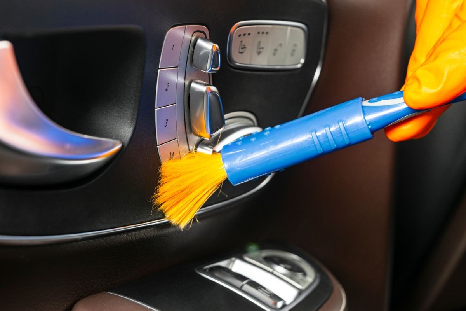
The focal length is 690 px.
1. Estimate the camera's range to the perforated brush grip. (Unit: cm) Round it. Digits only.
36
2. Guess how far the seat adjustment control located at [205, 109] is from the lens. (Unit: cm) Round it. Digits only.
38
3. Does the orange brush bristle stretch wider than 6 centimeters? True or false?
false
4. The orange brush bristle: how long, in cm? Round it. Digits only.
5
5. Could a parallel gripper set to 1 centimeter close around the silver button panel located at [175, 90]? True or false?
false
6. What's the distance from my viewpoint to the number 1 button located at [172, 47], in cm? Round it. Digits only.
36
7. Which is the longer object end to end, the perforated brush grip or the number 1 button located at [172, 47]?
perforated brush grip
